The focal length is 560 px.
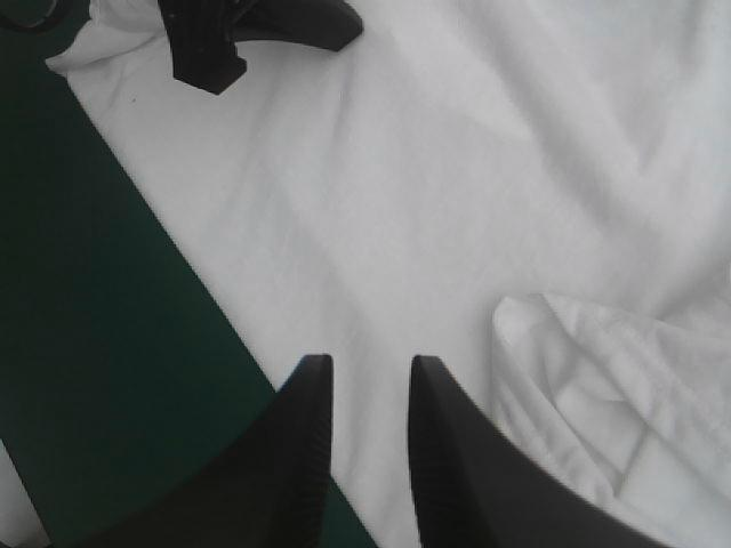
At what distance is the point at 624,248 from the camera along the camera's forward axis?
23.4cm

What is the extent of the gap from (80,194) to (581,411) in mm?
314

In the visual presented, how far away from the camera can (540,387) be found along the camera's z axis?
0.238 meters

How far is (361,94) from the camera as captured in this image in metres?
0.291

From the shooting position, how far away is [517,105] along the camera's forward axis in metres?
0.259

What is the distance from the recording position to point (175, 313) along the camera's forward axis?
32.1 cm

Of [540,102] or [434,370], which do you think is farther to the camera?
[540,102]

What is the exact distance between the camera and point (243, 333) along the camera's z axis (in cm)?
30.1

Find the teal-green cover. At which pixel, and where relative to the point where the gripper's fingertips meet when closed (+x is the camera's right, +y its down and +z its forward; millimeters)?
(104,344), offset (-157, 26, 217)

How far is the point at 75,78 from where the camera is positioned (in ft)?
1.225

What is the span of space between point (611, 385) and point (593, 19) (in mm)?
157

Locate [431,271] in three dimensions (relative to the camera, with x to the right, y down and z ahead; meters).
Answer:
(0.031, 0.011, 0.265)

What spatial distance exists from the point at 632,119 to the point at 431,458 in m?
0.199

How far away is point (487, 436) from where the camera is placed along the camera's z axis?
0.283ft

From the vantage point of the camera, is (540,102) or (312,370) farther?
(540,102)

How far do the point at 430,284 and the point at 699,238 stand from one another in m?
0.111

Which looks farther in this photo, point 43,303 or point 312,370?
point 43,303

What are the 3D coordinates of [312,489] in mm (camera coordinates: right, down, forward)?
(-8, 38, 90)
